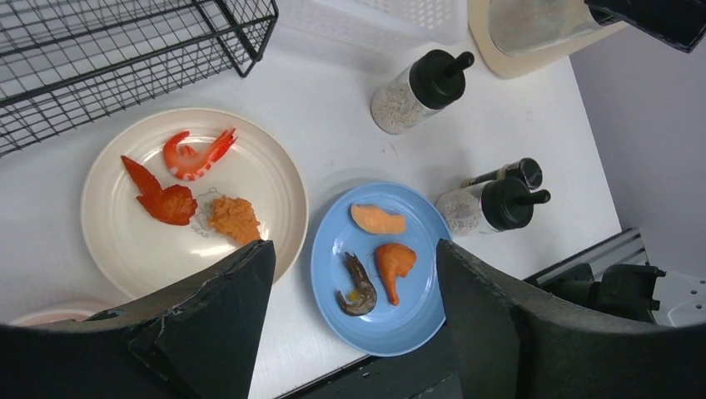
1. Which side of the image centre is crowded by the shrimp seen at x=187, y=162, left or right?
Left.
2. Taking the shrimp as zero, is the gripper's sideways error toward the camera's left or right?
Right.
